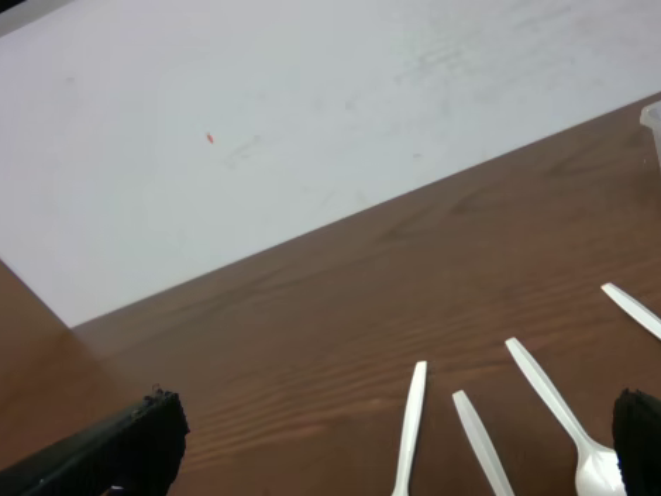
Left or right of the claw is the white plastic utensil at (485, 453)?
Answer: Going by the photo, right.
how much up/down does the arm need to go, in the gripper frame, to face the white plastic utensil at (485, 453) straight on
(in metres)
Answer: Approximately 0.148m down.
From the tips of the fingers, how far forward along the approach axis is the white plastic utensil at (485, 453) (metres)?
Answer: Around 0.117m to go.
